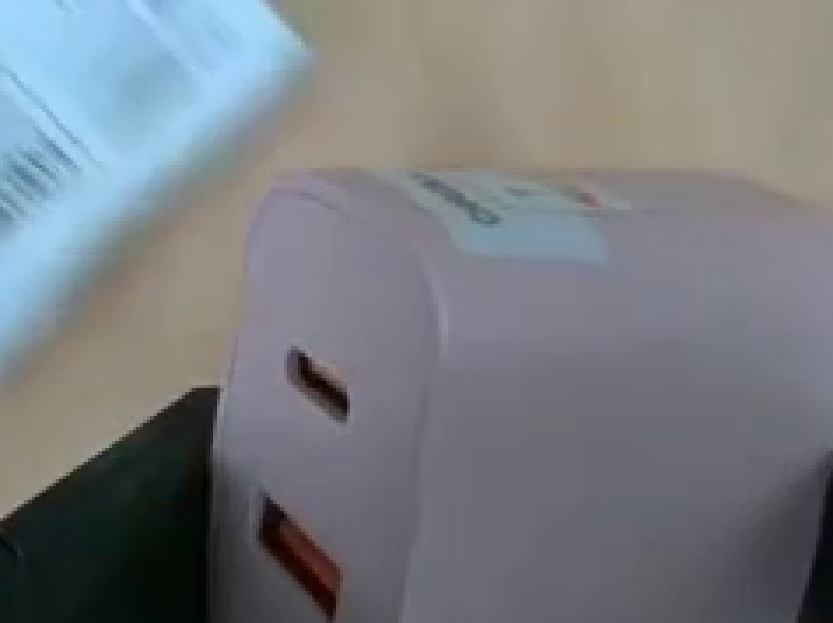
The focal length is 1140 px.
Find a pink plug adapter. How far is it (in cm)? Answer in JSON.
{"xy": [551, 358], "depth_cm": 7.5}
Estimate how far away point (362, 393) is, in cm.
7.5
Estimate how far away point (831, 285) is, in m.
0.087
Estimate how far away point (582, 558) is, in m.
0.081
